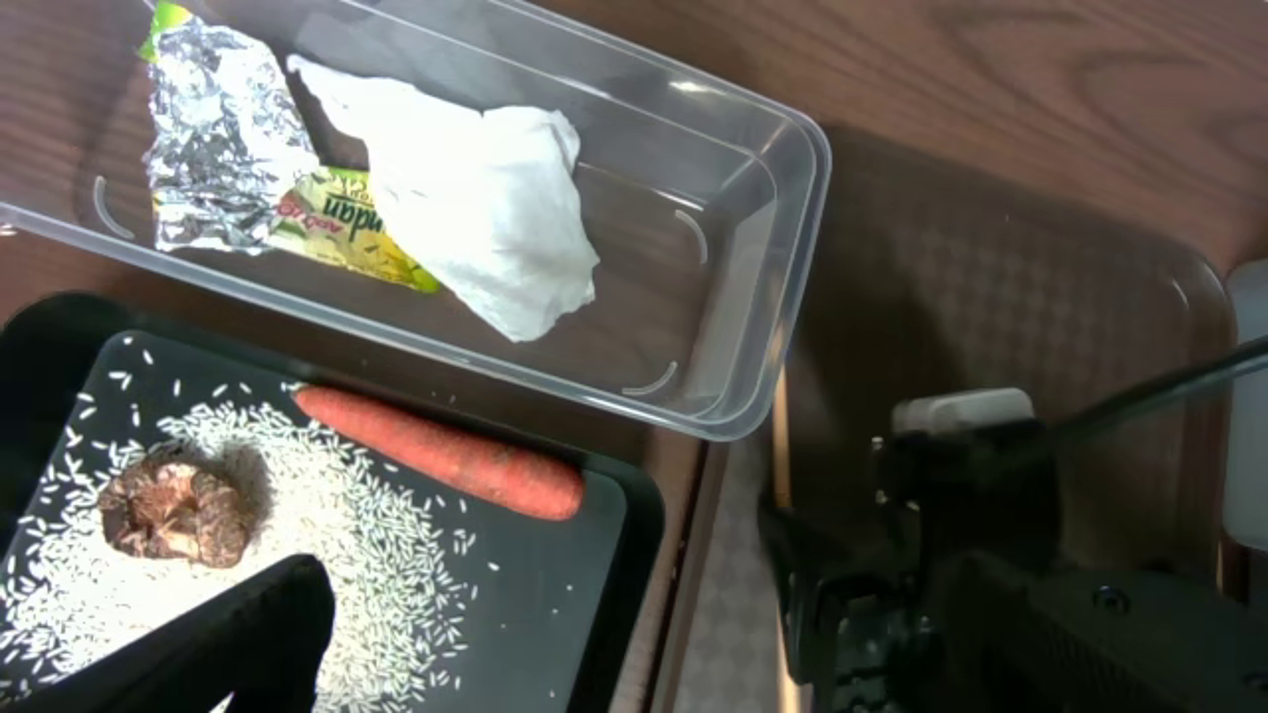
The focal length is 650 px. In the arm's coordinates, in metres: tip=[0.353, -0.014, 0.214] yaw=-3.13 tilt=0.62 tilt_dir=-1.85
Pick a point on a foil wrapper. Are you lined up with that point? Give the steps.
Foil wrapper: at (230, 157)
Going straight down, the gripper lands at: (548, 489)
Error right in the picture ≈ -0.142 m
Error up in the picture ≈ 0.145 m
Picture right, in the arm's axes = (cos(yaw), sin(yaw)) = (cos(-3.13), sin(-3.13)) = (-1.000, -0.012)
Picture up, in the arm's axes = (-sin(yaw), cos(yaw)) = (0.012, -1.000)
Move = error right · picture right + error up · picture up = -0.142 · (-1.000, -0.012) + 0.145 · (0.012, -1.000) = (0.144, -0.143) m
Target = tip + move = (0.353, -0.014) + (0.144, -0.143) = (0.497, -0.157) m
Length of the move = √(0.144² + (-0.143)²) = 0.203 m
Lined up (within 0.02 m)? 0.203 ≥ 0.02, so no
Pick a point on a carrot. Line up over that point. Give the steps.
Carrot: at (482, 466)
Going straight down, the gripper lands at: (548, 489)
Error right in the picture ≈ -0.029 m
Error up in the picture ≈ 0.009 m
Picture right, in the arm's axes = (cos(yaw), sin(yaw)) = (cos(-3.13), sin(-3.13)) = (-1.000, -0.012)
Picture up, in the arm's axes = (-sin(yaw), cos(yaw)) = (0.012, -1.000)
Move = error right · picture right + error up · picture up = -0.029 · (-1.000, -0.012) + 0.009 · (0.012, -1.000) = (0.029, -0.009) m
Target = tip + move = (0.353, -0.014) + (0.029, -0.009) = (0.382, -0.023) m
Length of the move = √(0.029² + (-0.009)²) = 0.030 m
Lined up already (within 0.02 m)? 0.030 ≥ 0.02, so no
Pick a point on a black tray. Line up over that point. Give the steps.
Black tray: at (60, 337)
Going straight down, the gripper lands at: (548, 489)
Error right in the picture ≈ -0.201 m
Error up in the picture ≈ 0.062 m
Picture right, in the arm's axes = (cos(yaw), sin(yaw)) = (cos(-3.13), sin(-3.13)) = (-1.000, -0.012)
Picture up, in the arm's axes = (-sin(yaw), cos(yaw)) = (0.012, -1.000)
Move = error right · picture right + error up · picture up = -0.201 · (-1.000, -0.012) + 0.062 · (0.012, -1.000) = (0.202, -0.060) m
Target = tip + move = (0.353, -0.014) + (0.202, -0.060) = (0.555, -0.074) m
Length of the move = √(0.202² + (-0.060)²) = 0.211 m
Lined up already (within 0.02 m)? 0.211 ≥ 0.02, so no
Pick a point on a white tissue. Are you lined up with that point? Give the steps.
White tissue: at (472, 191)
Going straight down, the gripper lands at: (548, 489)
Error right in the picture ≈ -0.037 m
Error up in the picture ≈ 0.132 m
Picture right, in the arm's axes = (cos(yaw), sin(yaw)) = (cos(-3.13), sin(-3.13)) = (-1.000, -0.012)
Picture up, in the arm's axes = (-sin(yaw), cos(yaw)) = (0.012, -1.000)
Move = error right · picture right + error up · picture up = -0.037 · (-1.000, -0.012) + 0.132 · (0.012, -1.000) = (0.039, -0.132) m
Target = tip + move = (0.353, -0.014) + (0.039, -0.132) = (0.392, -0.146) m
Length of the move = √(0.039² + (-0.132)²) = 0.138 m
Lined up (within 0.02 m)? 0.138 ≥ 0.02, so no
